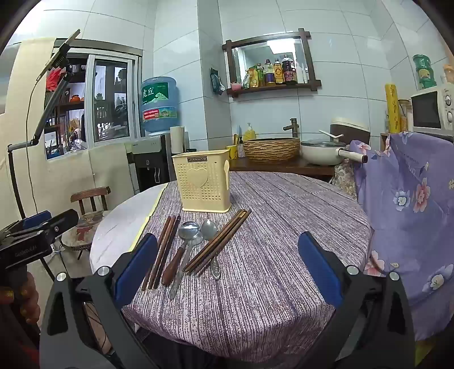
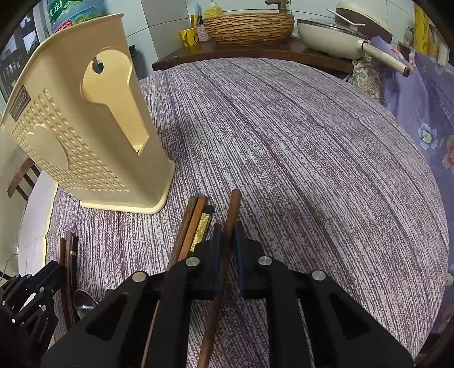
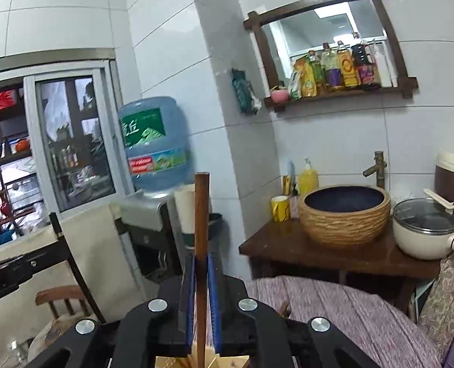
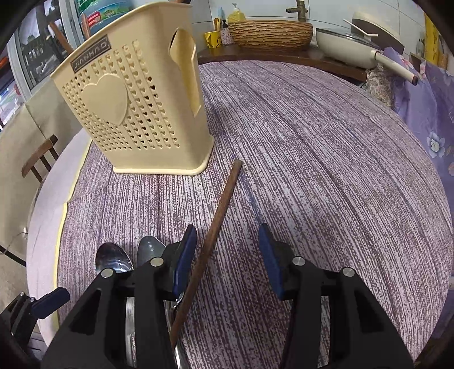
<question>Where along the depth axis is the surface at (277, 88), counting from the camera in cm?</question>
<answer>The camera is 28.1 cm from the surface at (277, 88).</answer>
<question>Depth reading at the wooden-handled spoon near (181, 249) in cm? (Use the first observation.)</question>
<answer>It's roughly 29.6 cm from the lens.</answer>
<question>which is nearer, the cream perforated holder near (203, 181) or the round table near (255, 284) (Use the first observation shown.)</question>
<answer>The round table is nearer.</answer>
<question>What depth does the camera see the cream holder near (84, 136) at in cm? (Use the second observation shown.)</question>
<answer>It's about 7.0 cm away.</answer>
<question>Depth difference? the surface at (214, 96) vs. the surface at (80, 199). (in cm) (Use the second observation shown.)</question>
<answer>The surface at (214, 96) is farther by 10.2 cm.</answer>
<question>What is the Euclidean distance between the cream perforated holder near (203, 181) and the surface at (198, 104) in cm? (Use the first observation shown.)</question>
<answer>Estimated: 87.0 cm.</answer>
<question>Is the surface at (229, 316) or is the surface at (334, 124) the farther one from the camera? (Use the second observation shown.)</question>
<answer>The surface at (334, 124) is the farther one.</answer>
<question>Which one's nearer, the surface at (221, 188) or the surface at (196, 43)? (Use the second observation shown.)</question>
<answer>The surface at (221, 188) is closest.</answer>
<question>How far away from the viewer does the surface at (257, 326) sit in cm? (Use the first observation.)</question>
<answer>14.4 cm.</answer>
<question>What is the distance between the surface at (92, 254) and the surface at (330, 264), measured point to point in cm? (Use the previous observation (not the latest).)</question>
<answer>Estimated: 98.7 cm.</answer>
